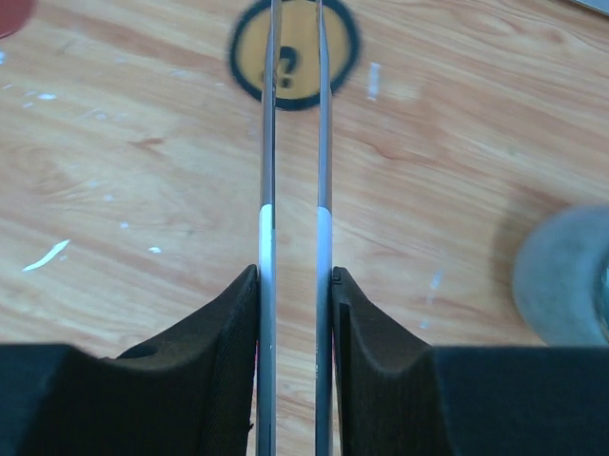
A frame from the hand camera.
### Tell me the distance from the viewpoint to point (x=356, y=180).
278 millimetres

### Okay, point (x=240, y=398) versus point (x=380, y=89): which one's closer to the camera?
point (x=240, y=398)

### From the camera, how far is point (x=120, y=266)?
275 millimetres

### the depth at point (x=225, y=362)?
79 millimetres

